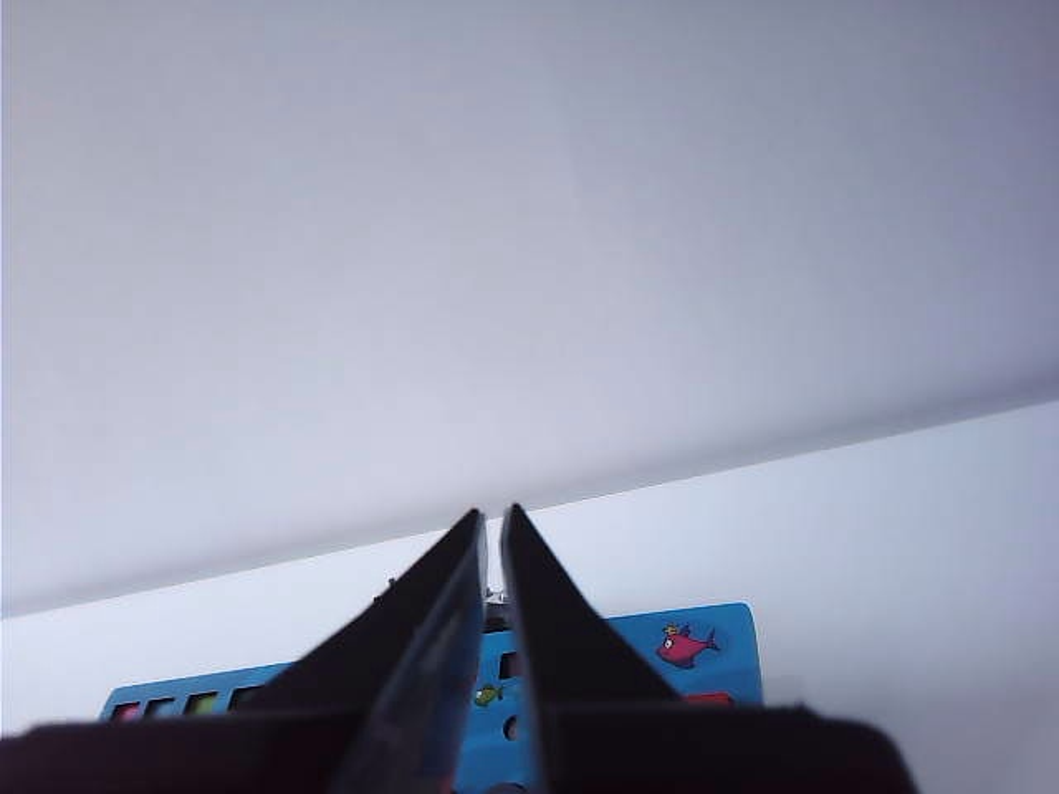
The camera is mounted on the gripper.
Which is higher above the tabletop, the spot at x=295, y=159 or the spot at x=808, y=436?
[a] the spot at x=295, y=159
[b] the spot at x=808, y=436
a
